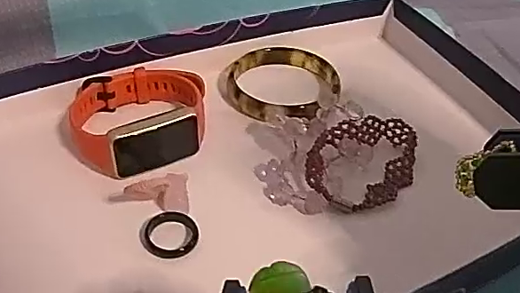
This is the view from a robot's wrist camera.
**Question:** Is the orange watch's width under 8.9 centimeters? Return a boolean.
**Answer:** True

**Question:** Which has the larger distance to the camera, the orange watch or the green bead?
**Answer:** orange watch

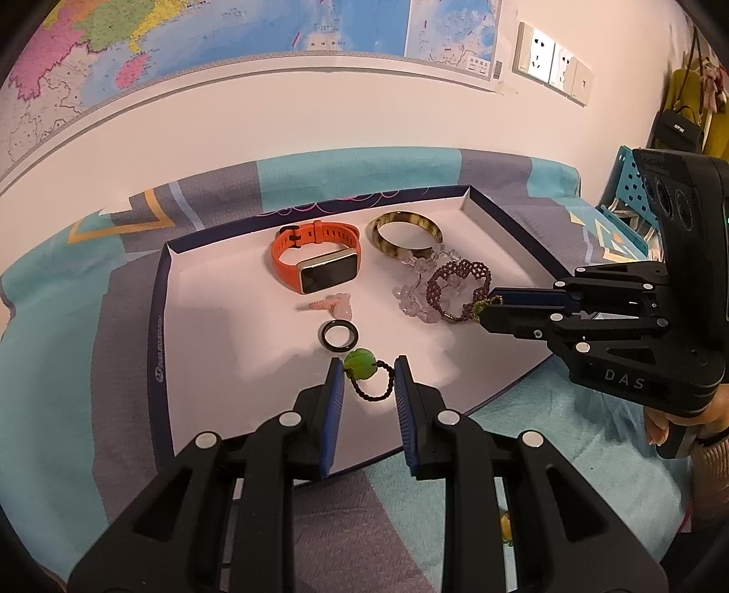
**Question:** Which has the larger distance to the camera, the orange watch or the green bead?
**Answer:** orange watch

